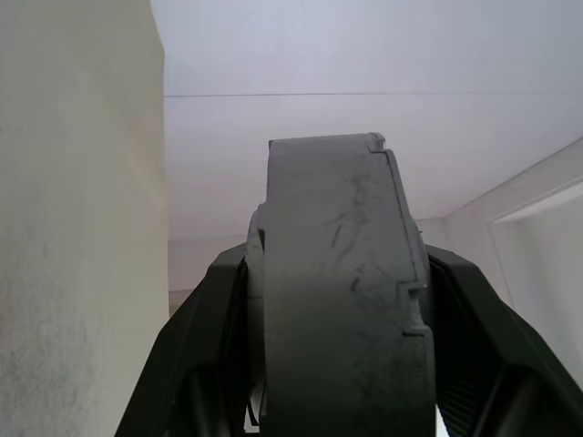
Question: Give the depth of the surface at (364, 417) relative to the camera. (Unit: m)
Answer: 0.062 m.

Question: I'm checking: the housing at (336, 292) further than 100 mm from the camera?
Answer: No

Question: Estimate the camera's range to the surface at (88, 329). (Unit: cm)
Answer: Approximately 24.9 cm.

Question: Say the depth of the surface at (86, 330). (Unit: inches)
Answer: Somewhere near 9.7 in.

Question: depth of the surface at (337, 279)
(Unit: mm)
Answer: About 68 mm.

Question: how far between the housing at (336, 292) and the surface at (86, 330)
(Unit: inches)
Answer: Close to 9.5 in.

